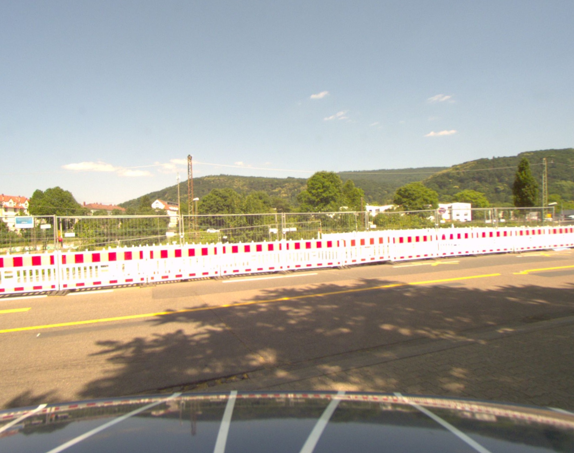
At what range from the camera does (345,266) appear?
1110cm

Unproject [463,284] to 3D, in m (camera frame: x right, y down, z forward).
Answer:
(4.46, 1.52, 9.23)

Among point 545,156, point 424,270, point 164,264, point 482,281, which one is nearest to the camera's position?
point 164,264

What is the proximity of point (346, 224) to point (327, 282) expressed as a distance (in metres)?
19.9

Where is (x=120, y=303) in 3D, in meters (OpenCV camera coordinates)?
(-4.06, 1.86, 7.07)

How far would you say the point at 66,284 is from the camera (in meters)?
9.01

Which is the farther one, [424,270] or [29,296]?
[424,270]

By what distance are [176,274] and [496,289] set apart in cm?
837

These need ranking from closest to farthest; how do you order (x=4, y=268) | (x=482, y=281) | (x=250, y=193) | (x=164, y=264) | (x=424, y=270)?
(x=4, y=268) → (x=164, y=264) → (x=482, y=281) → (x=424, y=270) → (x=250, y=193)

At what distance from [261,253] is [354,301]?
3.61m

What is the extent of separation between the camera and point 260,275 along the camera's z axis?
9975 millimetres

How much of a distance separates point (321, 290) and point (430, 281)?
10.7 feet

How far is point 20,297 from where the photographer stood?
6.64 metres

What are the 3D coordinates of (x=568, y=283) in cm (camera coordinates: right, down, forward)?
(691, 144, 935)

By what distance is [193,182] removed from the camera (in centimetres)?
3544

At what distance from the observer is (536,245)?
1898cm

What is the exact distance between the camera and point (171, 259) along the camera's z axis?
8544 millimetres

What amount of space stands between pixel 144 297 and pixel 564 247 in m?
18.6

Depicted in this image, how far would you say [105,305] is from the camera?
22.4ft

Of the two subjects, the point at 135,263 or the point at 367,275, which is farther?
the point at 367,275

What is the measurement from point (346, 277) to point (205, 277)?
449 centimetres

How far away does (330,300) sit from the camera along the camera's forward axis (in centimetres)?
741

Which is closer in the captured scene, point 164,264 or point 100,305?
point 100,305
